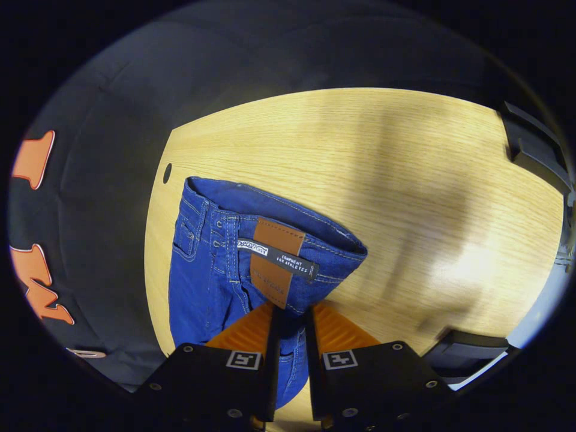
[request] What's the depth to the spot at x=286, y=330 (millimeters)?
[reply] 116 millimeters
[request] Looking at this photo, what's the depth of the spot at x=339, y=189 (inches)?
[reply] 5.3 inches
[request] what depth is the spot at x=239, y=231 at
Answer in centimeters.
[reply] 14.8 centimeters
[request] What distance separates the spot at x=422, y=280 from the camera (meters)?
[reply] 0.094 meters
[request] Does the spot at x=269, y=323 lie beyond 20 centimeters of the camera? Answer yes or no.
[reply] No
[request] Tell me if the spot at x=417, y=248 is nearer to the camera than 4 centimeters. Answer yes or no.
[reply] No
